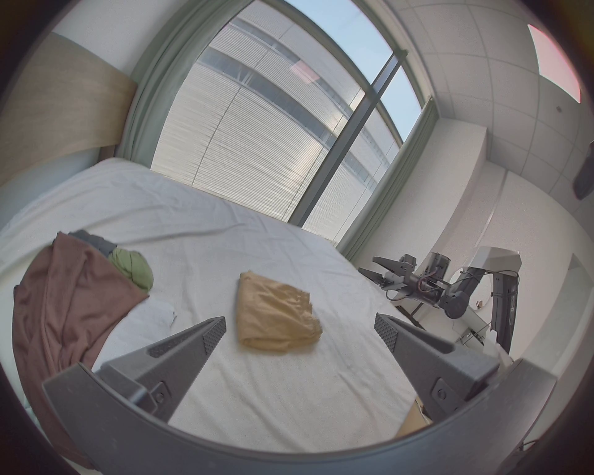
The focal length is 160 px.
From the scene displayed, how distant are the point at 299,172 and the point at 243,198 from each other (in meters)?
0.566

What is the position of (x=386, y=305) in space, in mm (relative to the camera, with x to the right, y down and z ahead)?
(600, 456, 940)

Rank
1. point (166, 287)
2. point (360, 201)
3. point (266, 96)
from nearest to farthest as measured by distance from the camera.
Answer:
point (166, 287) → point (266, 96) → point (360, 201)

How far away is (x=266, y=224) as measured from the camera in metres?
1.097

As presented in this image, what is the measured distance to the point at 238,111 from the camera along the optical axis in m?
0.927

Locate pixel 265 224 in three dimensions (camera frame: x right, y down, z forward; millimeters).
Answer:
(-219, -97, 1094)

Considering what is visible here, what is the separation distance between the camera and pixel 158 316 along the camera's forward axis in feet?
0.721

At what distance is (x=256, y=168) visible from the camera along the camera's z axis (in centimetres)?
121.7

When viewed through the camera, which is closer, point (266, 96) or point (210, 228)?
point (210, 228)

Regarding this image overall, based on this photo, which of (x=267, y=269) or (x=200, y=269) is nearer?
(x=200, y=269)

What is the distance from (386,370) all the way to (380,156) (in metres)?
2.026

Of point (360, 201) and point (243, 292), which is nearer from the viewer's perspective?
point (243, 292)

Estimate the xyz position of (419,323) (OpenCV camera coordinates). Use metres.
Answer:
(1.773, 1.234, 1.798)

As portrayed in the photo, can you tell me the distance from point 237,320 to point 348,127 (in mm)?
1749

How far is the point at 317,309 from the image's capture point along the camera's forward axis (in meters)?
0.567

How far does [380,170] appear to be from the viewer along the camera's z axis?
5.750 ft

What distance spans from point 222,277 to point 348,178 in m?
1.582

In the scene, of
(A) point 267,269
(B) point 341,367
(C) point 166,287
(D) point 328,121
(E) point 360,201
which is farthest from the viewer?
(E) point 360,201

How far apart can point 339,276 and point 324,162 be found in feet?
3.623

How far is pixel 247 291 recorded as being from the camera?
41.1 cm

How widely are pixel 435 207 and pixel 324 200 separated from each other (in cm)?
142.2

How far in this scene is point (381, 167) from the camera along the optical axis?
1.747 meters

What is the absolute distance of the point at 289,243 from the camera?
1.034 metres
